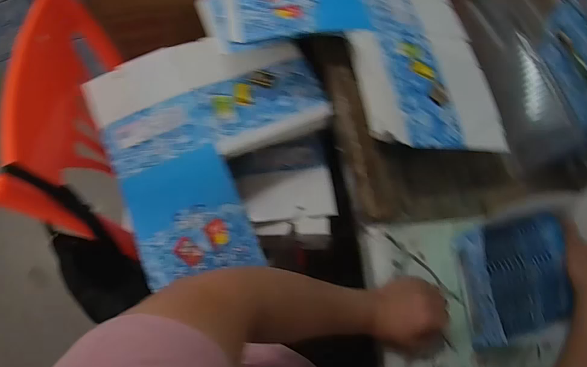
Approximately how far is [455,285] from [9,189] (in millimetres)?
564

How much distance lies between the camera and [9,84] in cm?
37.5

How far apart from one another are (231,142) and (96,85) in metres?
0.240

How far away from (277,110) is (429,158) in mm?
251

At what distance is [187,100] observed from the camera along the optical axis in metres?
0.550

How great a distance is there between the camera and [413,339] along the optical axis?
39.9 centimetres

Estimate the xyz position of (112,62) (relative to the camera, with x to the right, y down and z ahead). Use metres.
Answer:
(-0.343, -0.249, 0.642)

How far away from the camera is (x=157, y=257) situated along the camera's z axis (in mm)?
525

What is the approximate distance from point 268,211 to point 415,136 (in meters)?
0.275

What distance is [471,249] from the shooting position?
437 millimetres

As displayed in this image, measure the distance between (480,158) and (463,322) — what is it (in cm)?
26.5

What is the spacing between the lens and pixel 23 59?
1.323 ft

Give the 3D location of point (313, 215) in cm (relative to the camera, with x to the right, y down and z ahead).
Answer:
(3.4, 5.2, 62.3)

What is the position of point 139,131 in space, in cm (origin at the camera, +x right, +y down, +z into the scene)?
(-22.5, -8.2, 51.7)

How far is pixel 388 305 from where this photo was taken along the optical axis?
1.320 feet

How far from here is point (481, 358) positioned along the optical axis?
0.434 meters

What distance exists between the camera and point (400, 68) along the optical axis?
515 millimetres

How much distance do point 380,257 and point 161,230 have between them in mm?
316
